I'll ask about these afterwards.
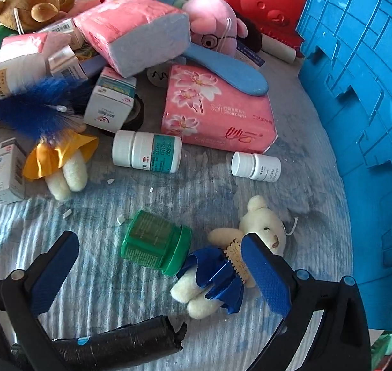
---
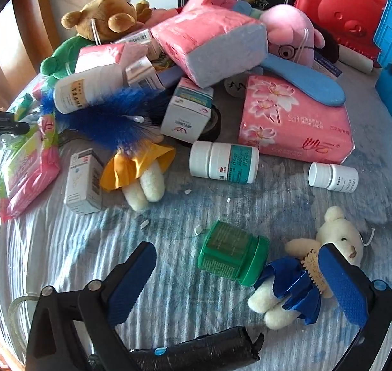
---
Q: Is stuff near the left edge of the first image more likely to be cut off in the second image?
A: No.
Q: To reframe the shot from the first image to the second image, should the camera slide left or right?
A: Left.
